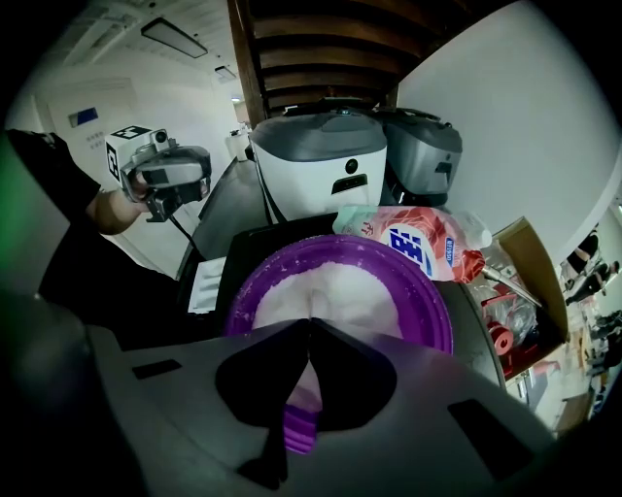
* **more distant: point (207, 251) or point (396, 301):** Point (207, 251).
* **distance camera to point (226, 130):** 302 cm.
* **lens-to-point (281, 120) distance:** 42 cm.
